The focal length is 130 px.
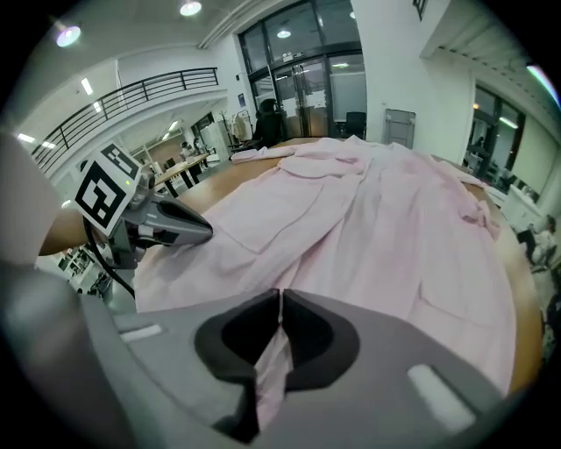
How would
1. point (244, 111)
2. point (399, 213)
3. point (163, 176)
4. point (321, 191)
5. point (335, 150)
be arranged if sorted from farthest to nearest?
point (244, 111), point (163, 176), point (335, 150), point (321, 191), point (399, 213)

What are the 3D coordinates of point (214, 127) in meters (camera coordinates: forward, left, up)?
(4.284, 2.714, 3.945)

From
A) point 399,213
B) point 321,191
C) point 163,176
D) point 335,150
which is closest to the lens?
point 399,213

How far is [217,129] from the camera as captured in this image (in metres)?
4.258

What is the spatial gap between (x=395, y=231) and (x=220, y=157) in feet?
21.321

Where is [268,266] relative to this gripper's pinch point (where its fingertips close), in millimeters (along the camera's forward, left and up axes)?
(44, 8, 5)

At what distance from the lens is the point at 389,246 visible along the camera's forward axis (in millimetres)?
130

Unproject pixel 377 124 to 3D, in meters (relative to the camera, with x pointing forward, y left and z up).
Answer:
(2.124, -2.135, 2.256)

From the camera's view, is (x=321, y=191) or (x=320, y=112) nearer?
(x=321, y=191)

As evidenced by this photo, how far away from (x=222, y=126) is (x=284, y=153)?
5.483 m

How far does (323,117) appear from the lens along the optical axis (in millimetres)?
2955

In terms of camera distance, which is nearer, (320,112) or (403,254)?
(403,254)

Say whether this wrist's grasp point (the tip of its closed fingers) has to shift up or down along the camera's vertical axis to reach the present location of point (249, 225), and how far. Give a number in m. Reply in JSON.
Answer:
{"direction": "up", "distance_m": 0.052}

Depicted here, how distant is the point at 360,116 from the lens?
232.7 cm

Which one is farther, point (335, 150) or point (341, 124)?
point (341, 124)

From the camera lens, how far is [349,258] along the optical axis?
0.135 metres

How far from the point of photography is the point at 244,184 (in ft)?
1.003

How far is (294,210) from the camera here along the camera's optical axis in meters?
0.214

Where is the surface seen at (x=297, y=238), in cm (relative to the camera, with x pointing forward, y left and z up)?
(17.1, -2.1, -1.8)

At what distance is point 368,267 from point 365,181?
195 millimetres

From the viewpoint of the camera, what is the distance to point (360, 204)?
19.3 cm

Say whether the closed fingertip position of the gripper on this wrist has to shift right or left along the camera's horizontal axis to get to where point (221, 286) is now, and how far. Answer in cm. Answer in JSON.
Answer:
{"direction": "left", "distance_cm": 6.4}

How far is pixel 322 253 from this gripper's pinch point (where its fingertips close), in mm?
70

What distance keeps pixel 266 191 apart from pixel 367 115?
3613 millimetres

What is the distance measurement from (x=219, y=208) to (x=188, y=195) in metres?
0.254

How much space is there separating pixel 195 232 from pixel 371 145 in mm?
706

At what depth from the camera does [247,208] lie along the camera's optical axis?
0.244m
